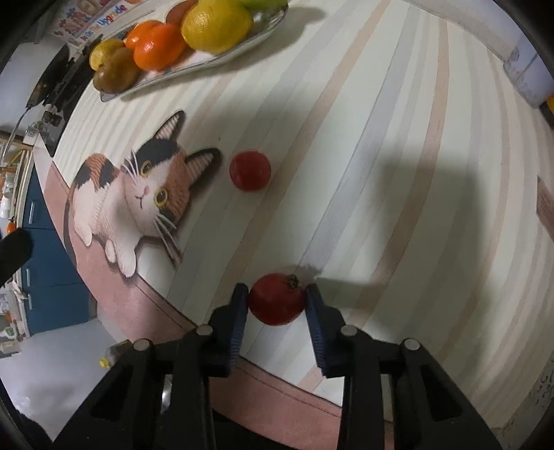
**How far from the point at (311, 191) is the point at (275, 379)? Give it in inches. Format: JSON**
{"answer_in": 5.2}

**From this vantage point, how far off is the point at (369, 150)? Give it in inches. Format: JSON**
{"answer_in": 4.8}

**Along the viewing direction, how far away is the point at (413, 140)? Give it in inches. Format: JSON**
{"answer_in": 4.5}

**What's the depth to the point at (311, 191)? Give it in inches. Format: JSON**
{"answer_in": 5.1}

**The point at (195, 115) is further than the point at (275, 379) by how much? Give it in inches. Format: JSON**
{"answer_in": 1.0}

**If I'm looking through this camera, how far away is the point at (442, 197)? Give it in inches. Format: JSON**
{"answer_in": 4.3}

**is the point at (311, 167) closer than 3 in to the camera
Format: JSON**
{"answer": false}

